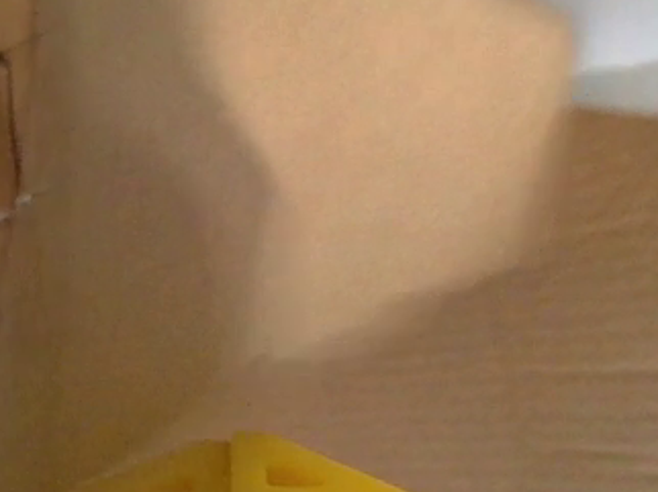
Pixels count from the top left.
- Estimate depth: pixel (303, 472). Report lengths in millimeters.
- 83 millimeters
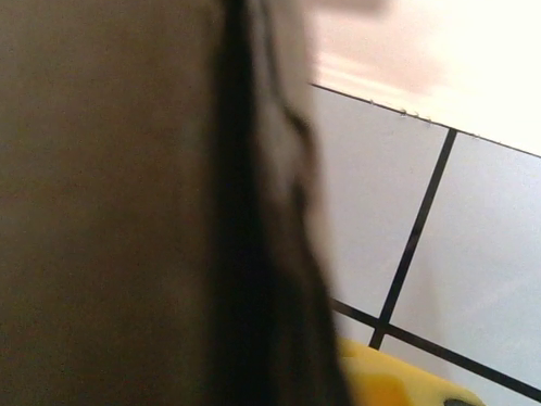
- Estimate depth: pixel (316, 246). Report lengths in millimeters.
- 173 millimeters
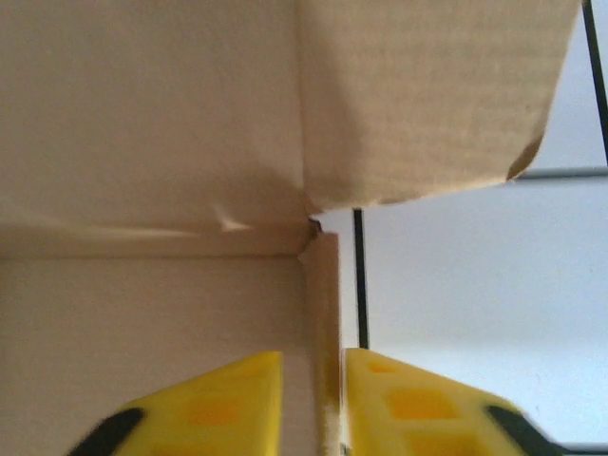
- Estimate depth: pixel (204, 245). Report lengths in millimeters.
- 132 millimeters
